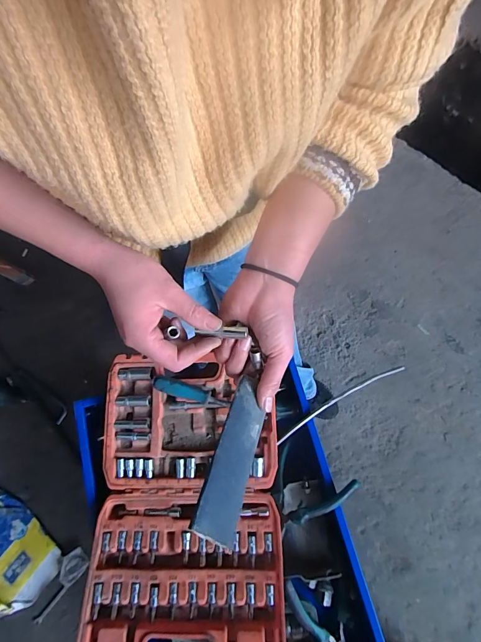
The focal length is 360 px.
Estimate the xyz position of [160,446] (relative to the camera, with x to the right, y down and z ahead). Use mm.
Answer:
(-116, 181, 516)

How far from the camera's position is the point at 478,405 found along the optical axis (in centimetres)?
121.5

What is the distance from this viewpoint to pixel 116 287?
31.3 centimetres

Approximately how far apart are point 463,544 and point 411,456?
0.899ft

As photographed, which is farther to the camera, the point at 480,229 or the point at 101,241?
the point at 480,229

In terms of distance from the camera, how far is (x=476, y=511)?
1.111 m

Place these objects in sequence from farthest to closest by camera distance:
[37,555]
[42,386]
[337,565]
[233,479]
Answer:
[42,386] → [37,555] → [337,565] → [233,479]

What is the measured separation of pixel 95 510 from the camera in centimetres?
49.9

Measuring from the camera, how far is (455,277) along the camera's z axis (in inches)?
54.48

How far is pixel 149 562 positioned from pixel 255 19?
555 mm

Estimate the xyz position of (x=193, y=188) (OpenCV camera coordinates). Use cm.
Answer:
(-3.9, -10.9, 29.4)

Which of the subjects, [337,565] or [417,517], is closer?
[337,565]

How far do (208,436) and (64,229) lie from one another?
0.344 metres

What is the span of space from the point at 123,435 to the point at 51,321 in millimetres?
954

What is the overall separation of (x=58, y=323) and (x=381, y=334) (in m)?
1.178

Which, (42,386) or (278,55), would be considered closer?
(278,55)

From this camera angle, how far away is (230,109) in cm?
22.5

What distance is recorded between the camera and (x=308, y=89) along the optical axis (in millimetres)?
213

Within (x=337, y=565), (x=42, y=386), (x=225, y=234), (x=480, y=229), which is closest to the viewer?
(x=225, y=234)

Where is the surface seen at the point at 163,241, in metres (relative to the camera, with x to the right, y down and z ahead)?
(-0.071, -0.073, 0.328)

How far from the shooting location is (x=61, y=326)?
1.299m

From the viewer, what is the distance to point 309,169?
31.3cm

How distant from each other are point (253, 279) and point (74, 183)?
16.5 cm
